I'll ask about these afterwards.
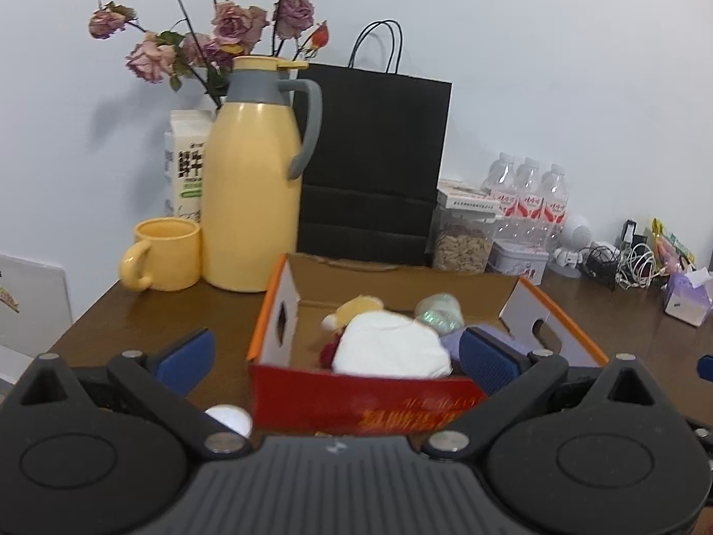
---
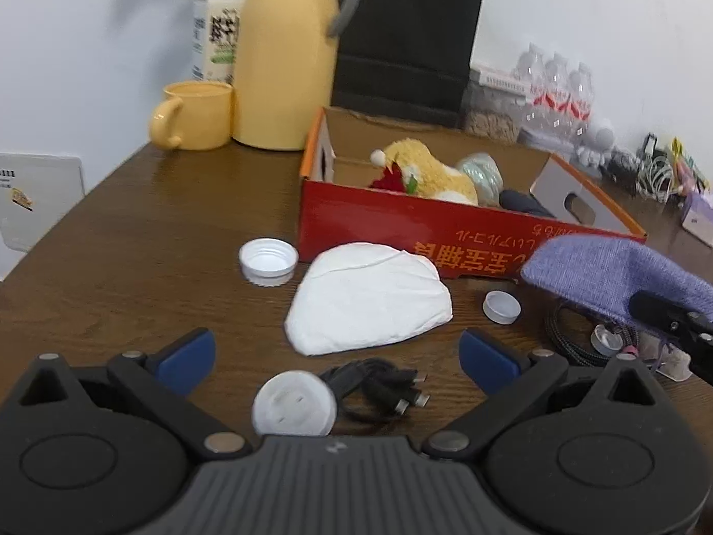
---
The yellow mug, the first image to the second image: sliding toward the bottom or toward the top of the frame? toward the top
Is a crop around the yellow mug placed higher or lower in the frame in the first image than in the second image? lower
